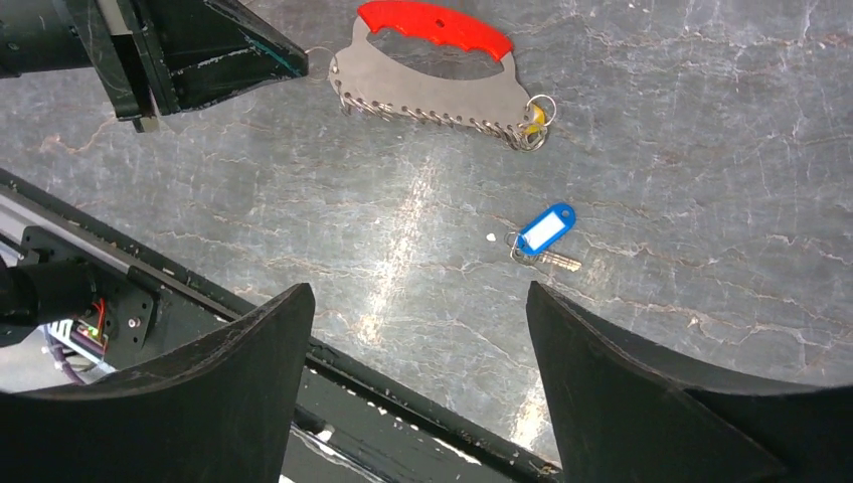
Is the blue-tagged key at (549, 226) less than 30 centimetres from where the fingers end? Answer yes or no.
Yes
